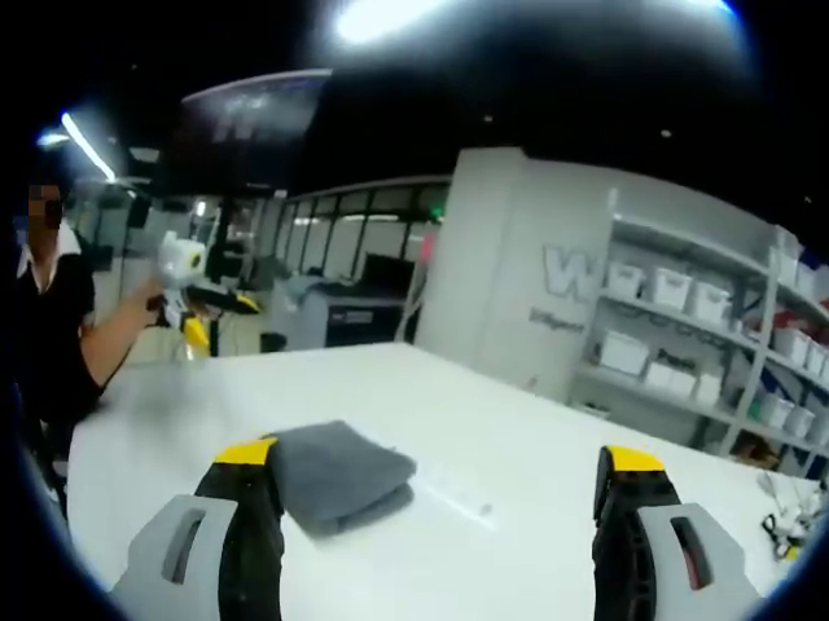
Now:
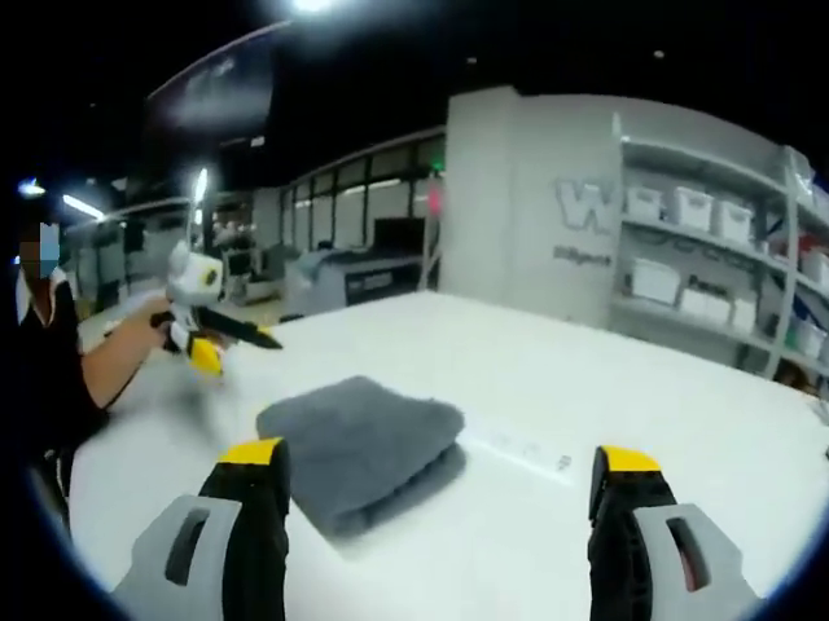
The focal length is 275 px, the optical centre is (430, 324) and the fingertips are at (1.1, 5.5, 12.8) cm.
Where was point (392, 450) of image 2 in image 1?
[360, 480]
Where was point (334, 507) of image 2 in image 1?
[318, 514]
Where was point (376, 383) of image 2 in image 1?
[352, 428]
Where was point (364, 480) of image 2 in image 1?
[340, 497]
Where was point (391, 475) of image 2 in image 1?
[360, 498]
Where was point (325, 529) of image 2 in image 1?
[310, 529]
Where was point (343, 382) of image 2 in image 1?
[325, 423]
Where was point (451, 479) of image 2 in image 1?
[399, 508]
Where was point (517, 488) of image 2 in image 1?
[447, 521]
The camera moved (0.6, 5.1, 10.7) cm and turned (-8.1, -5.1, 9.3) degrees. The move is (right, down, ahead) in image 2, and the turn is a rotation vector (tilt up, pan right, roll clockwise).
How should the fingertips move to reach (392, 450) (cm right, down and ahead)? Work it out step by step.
In image 1: (360, 480)
Lens distortion: too large to triangulate
Depth ~ 25.3 cm
Right of the camera ~ -3.8 cm
Down from the camera ~ 12.7 cm
Offset = (right, down, depth) - fingertips = (-3.8, 12.7, 25.3) - (1.1, 5.5, 12.8) = (-4.9, 7.2, 12.5) cm
Between the fingers? no
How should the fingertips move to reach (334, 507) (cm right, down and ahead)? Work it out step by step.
In image 1: (318, 514)
Lens distortion: too large to triangulate
Depth ~ 18.5 cm
Right of the camera ~ -8.1 cm
Down from the camera ~ 15.6 cm
Offset = (right, down, depth) - fingertips = (-8.1, 15.6, 18.5) - (1.1, 5.5, 12.8) = (-9.2, 10.1, 5.7) cm
Between the fingers? no
